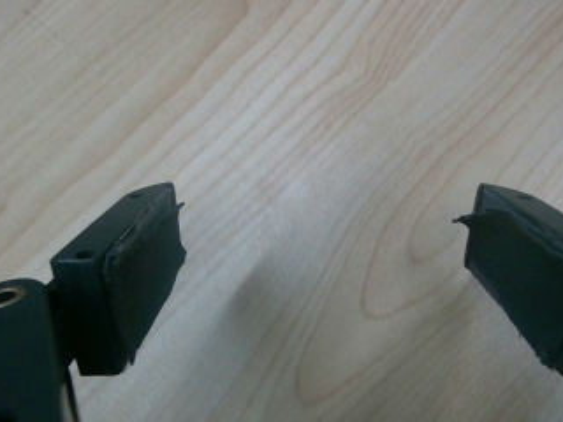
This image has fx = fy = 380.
which is deeper the spot at pixel column 109, row 201 or the spot at pixel column 189, row 345 spot at pixel column 109, row 201
In the actual world, the spot at pixel column 109, row 201 is how far from the spot at pixel column 222, row 357, in millimeters? 72
Checking: how far is the spot at pixel column 23, row 319 from my camera right now, in millimeters? 62
From where this photo was taken, how far away is the spot at pixel column 350, row 183, in millimeters? 127
